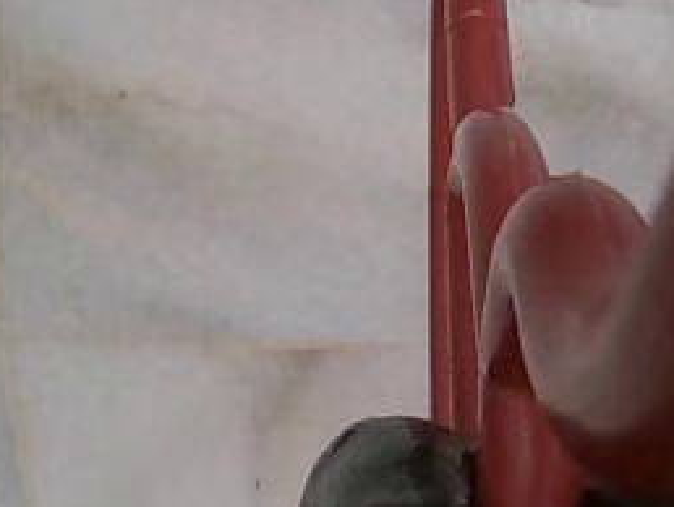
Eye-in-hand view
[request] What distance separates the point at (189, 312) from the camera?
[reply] 667 millimeters.
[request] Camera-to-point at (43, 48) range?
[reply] 679 millimeters.
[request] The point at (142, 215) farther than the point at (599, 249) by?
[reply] 583 millimeters.
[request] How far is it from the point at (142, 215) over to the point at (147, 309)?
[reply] 57 millimeters.
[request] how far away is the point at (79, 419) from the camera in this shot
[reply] 675 millimeters.
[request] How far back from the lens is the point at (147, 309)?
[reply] 670 millimeters.
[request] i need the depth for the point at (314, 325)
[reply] 659 millimeters.
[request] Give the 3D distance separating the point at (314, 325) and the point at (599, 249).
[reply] 573 millimeters.
